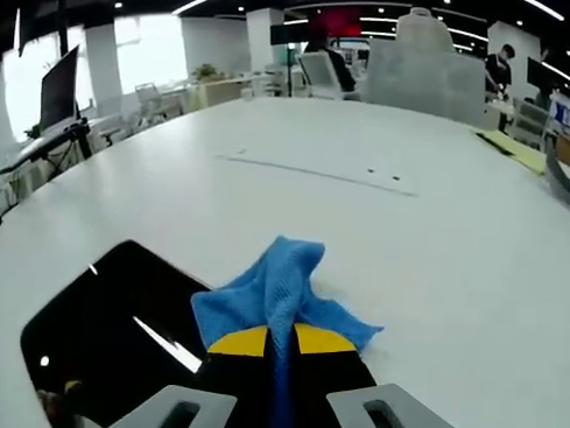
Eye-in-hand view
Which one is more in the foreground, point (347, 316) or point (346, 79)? point (347, 316)
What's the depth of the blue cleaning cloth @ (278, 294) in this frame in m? about 0.12m
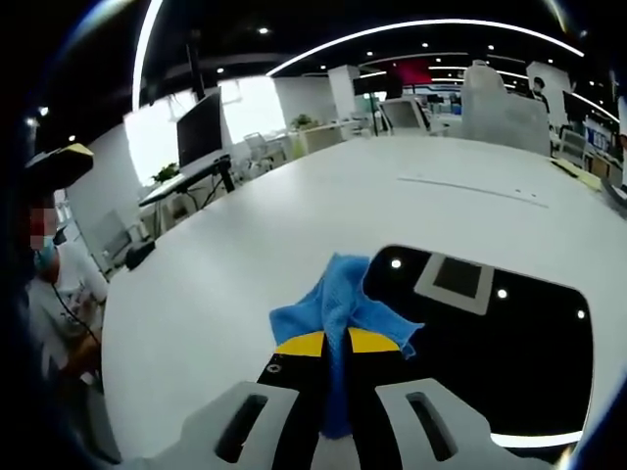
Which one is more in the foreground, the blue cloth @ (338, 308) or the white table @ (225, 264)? the blue cloth
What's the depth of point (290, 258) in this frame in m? about 0.23m
